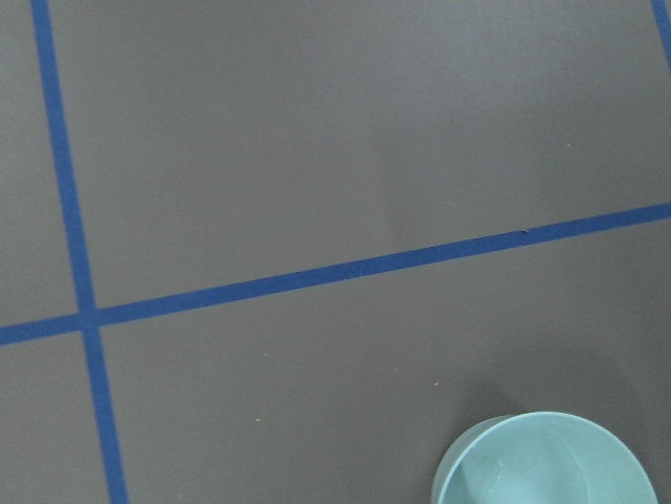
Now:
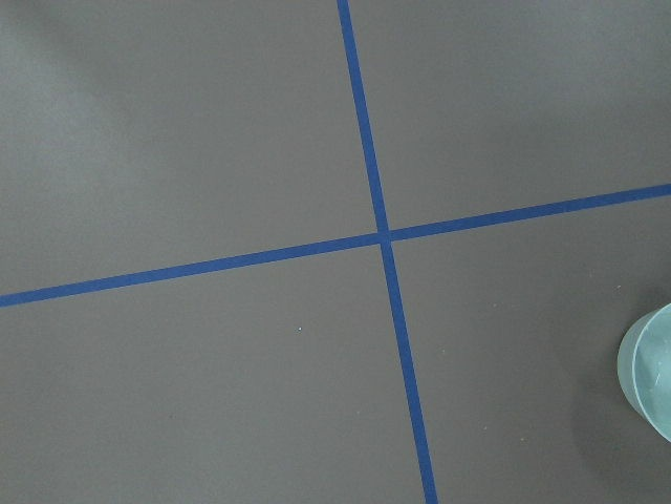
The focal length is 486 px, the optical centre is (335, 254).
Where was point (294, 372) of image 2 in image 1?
out of view
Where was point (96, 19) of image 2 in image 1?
out of view
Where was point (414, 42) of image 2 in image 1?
[144, 23]
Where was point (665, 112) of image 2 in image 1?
[502, 130]
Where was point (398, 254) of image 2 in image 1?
[110, 345]
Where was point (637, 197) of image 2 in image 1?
[463, 253]
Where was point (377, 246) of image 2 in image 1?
[78, 334]
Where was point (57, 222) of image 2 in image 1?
out of view
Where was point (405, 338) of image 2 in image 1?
[117, 478]
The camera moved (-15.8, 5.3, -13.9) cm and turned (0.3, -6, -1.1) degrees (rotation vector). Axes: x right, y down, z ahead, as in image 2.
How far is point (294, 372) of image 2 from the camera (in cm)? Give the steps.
Match in image 1: out of view, so can't triangulate
Depth ≈ 42.5 cm
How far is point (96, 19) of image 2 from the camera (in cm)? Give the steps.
Match in image 1: out of view, so can't triangulate
Depth ≈ 46.7 cm
